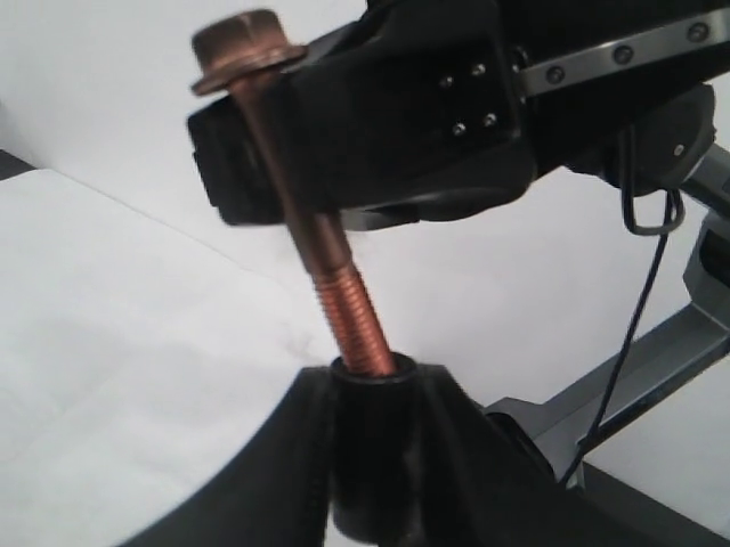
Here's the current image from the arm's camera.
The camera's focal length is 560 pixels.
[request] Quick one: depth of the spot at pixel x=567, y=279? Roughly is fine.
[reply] It's roughly 30 in from the lens.
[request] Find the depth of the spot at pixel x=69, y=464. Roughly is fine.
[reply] Depth: 18 in.
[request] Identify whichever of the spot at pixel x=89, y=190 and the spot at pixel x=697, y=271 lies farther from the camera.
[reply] The spot at pixel x=89, y=190 is farther.
